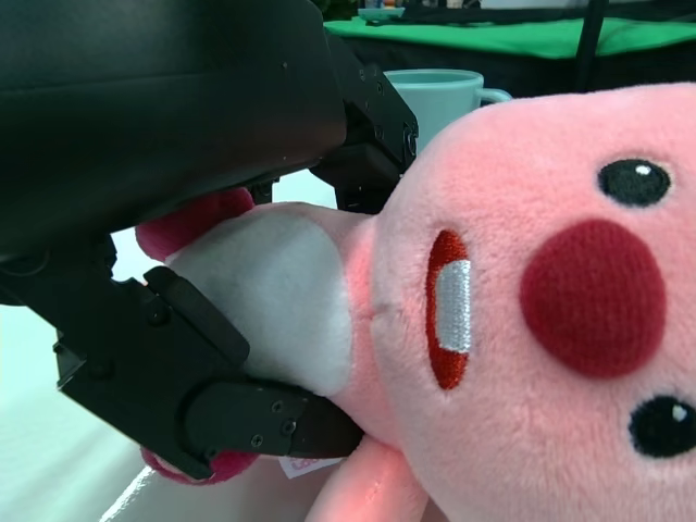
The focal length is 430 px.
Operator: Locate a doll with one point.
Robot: (522,306)
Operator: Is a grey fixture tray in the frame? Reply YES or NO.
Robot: NO
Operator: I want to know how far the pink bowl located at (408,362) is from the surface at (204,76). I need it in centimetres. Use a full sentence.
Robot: The camera can't see the pink bowl from here.
